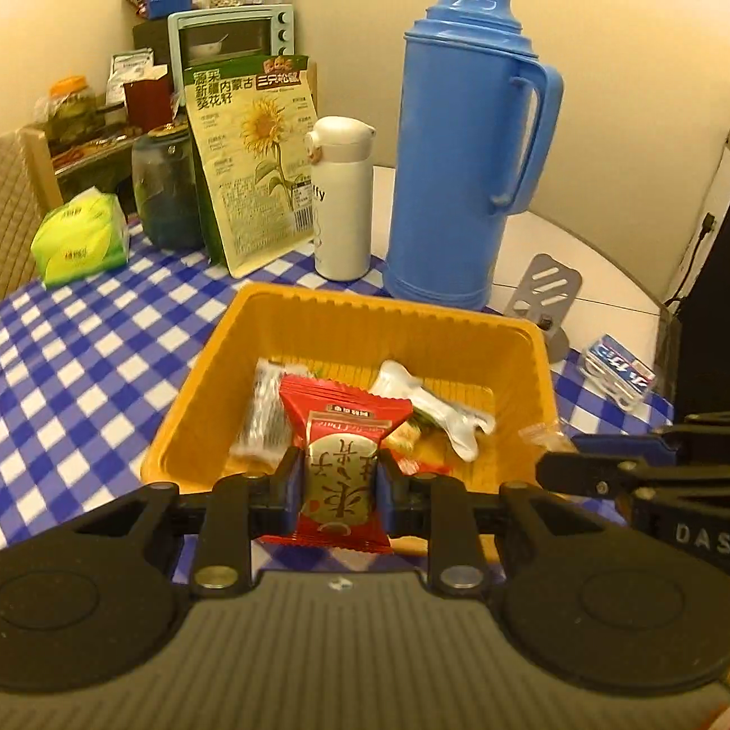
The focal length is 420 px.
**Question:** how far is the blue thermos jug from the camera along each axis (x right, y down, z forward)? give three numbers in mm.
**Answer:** (118, -173, 338)

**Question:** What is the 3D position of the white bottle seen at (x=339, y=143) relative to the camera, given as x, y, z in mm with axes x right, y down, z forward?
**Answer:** (0, -211, 381)

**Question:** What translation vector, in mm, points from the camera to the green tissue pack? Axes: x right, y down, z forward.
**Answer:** (-350, -156, 473)

